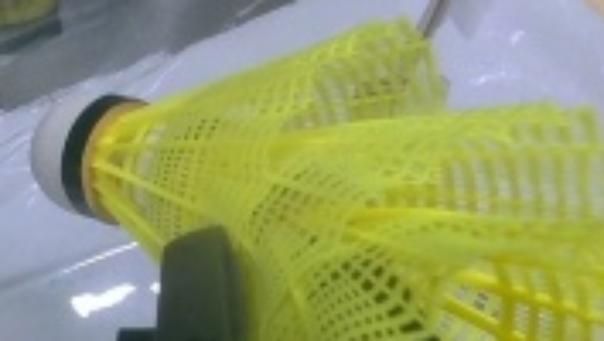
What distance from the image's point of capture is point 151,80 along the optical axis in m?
0.320

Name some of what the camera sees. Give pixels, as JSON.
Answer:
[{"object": "shuttlecock", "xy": [435, 216]}]

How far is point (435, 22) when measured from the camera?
249 mm

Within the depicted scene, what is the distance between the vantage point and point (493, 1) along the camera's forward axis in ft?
1.248

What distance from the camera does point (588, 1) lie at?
1.358ft

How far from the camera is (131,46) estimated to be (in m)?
0.320

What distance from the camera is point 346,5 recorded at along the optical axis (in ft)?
1.194

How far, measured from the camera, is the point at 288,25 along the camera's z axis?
350 millimetres

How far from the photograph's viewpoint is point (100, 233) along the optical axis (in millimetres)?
269
